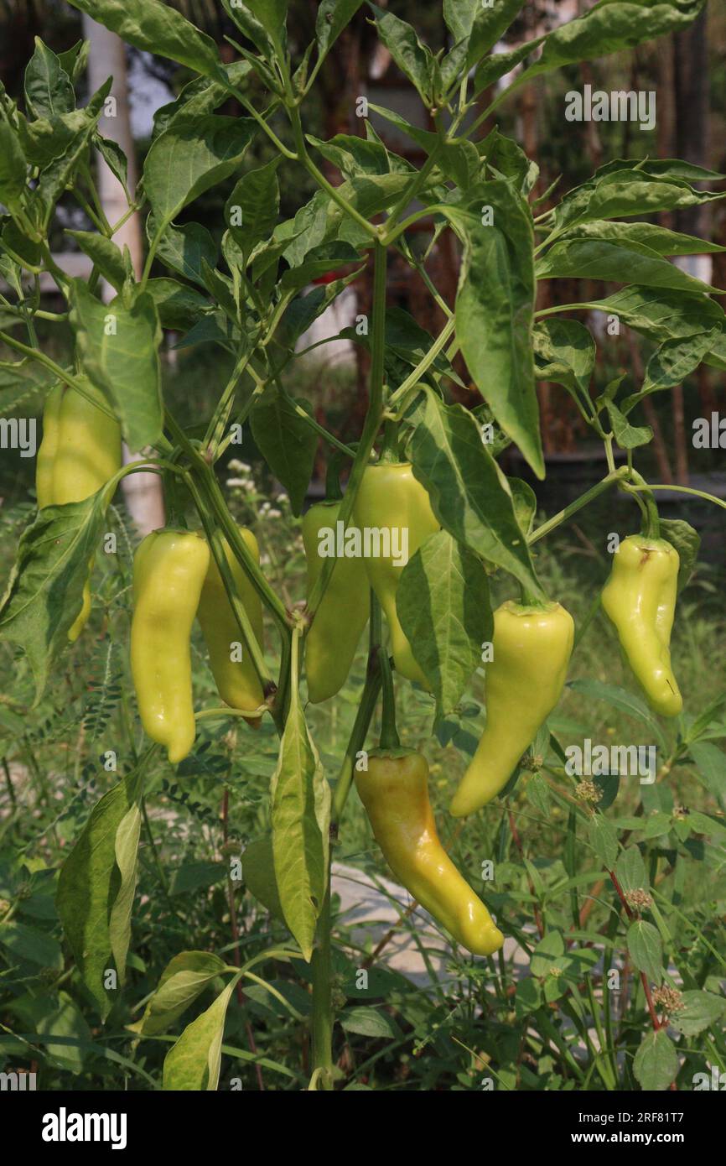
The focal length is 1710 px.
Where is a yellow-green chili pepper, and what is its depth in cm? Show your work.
Location: (166, 634)
Endpoints: (168, 529), (170, 760)
Size in pixels = √((170 - 168)² + (760 - 529)²) = 231 px
Physical size ≈ 10.4 cm
Distance from the camera = focal length · physical size / size in pixels = 1710 · 10.4 / 231 = 77.0 cm
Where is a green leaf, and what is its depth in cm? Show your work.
Location: (501, 313)
Endpoints: (487, 182), (538, 476)
Size in pixels = √((538 - 487)² + (476 - 182)²) = 298 px
Physical size ≈ 11.5 cm
Distance from the camera = focal length · physical size / size in pixels = 1710 · 11.5 / 298 = 66.0 cm
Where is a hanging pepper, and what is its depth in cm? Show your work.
Location: (75, 460)
Endpoints: (72, 642), (84, 378)
Size in pixels = √((84 - 72)² + (642 - 378)²) = 264 px
Physical size ≈ 12.0 cm
Distance from the camera = focal length · physical size / size in pixels = 1710 · 12.0 / 264 = 77.7 cm
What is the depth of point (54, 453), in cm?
78.7
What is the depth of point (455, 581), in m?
0.731
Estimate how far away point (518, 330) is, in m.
0.651
